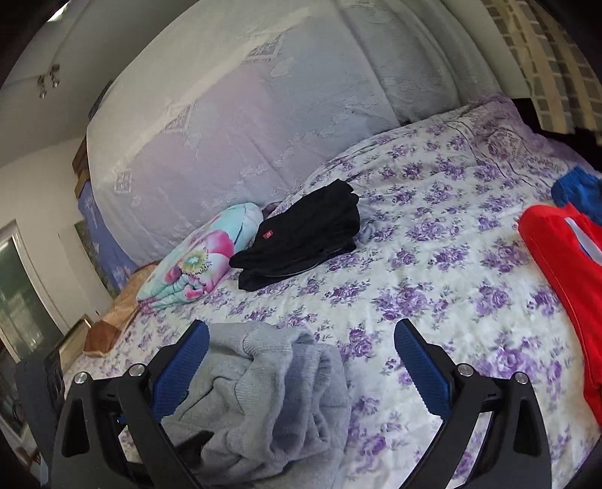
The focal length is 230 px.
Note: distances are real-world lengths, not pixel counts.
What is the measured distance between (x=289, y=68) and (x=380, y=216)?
57.5 cm

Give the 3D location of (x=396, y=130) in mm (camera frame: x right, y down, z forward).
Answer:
(285, -386, 594)

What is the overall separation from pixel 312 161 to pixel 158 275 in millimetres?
654

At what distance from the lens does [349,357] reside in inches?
8.86

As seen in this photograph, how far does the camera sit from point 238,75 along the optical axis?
62.1cm

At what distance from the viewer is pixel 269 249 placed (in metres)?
0.45

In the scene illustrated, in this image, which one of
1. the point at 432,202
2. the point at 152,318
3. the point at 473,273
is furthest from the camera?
the point at 152,318

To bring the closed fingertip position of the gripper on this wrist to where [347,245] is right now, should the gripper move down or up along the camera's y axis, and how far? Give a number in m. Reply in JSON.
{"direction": "up", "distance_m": 0.058}

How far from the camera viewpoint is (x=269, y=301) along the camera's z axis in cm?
41.9

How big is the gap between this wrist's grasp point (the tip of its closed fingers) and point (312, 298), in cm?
23.0

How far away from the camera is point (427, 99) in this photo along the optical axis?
52.0 centimetres

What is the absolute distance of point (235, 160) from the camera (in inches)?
30.73

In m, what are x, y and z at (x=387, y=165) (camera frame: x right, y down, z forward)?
(0.229, -0.246, 0.565)

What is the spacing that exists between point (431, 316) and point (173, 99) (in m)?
1.09

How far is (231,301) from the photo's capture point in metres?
0.49

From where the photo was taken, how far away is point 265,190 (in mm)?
829

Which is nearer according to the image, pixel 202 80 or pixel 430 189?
pixel 430 189

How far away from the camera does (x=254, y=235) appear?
79.6 cm

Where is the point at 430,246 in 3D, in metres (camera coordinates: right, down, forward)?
(0.198, -0.015, 0.319)

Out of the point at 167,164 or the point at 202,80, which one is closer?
the point at 202,80

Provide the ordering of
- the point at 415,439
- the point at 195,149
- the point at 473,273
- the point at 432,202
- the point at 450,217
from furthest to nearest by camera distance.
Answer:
the point at 195,149
the point at 432,202
the point at 450,217
the point at 473,273
the point at 415,439

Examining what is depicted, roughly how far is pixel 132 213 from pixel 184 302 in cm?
73.5

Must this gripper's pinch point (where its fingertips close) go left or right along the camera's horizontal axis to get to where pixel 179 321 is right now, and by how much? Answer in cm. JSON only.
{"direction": "left", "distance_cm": 29.8}

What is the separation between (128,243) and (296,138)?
1071mm

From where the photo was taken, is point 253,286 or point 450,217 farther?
point 253,286

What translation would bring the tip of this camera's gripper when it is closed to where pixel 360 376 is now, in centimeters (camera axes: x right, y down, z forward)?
(5.4, 7.9, 6.9)

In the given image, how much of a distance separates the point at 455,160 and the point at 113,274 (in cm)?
196.6
